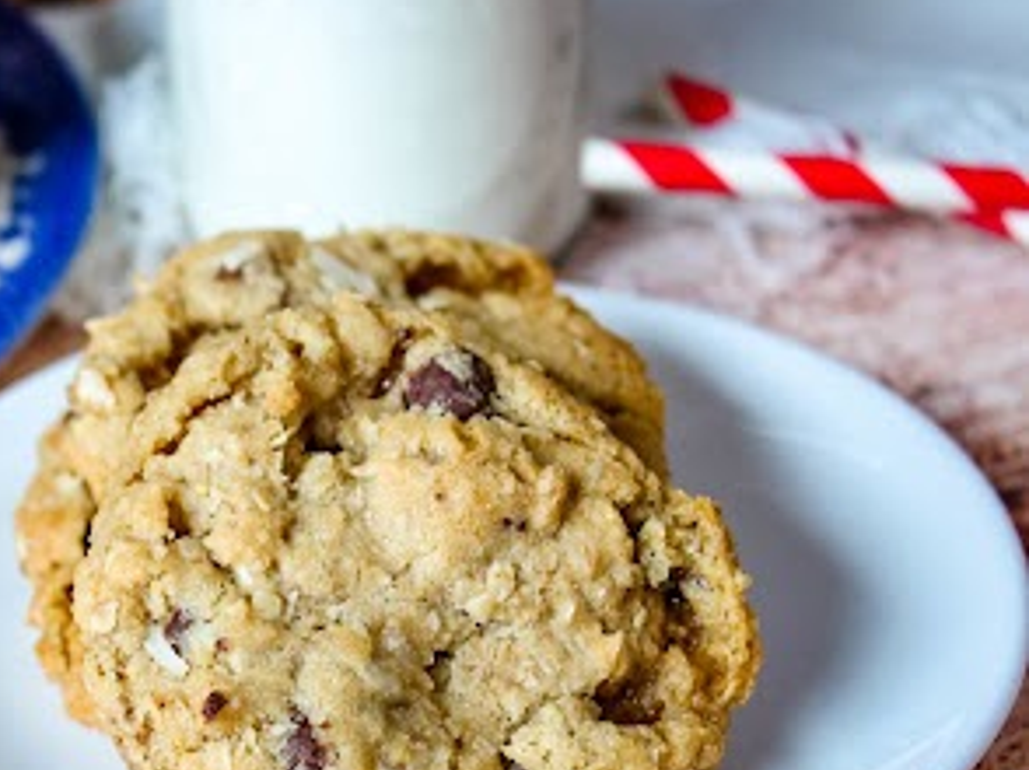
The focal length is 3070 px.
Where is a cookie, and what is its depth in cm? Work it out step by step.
Pixel: (404, 617)
Endpoints: (117, 491), (719, 757)
Apparent size = sqrt((719 - 117)^2 + (757 - 491)^2) = 658 px
Physical size ≈ 7.3 cm
Depth = focal length * physical size / apparent size = 3070 * 7.3 / 658 = 34.1 cm
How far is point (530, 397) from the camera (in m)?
0.36
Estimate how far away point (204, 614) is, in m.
0.34
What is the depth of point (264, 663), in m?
0.34
